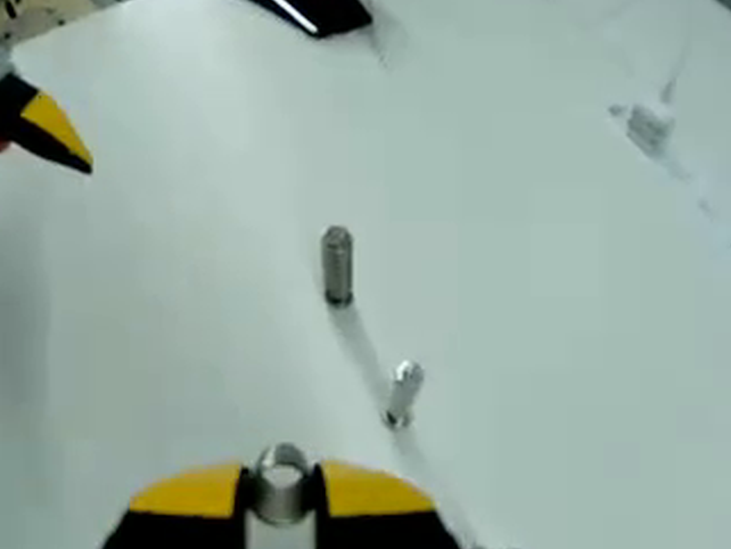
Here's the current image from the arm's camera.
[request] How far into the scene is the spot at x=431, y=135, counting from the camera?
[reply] The camera is 353 mm from the spot at x=431, y=135.
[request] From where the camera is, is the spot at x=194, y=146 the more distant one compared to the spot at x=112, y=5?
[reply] No.
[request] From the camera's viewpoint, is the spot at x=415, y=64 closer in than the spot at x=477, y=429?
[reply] No.
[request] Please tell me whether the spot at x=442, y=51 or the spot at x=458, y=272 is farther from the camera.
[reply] The more distant is the spot at x=442, y=51.
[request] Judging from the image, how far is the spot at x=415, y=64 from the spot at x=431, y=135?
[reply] About 102 mm apart.
